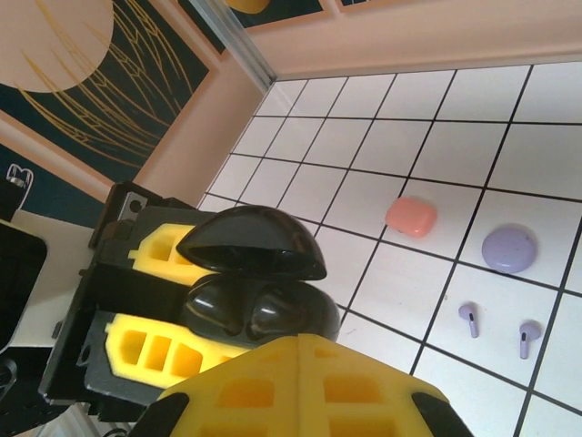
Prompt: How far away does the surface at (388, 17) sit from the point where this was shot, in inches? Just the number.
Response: 22.3

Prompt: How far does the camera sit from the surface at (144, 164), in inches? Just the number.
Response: 27.8

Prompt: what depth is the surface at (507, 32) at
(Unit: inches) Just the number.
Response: 19.4

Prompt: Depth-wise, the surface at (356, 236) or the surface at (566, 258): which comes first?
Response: surface at (566, 258)

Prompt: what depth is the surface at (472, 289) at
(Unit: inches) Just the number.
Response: 15.1

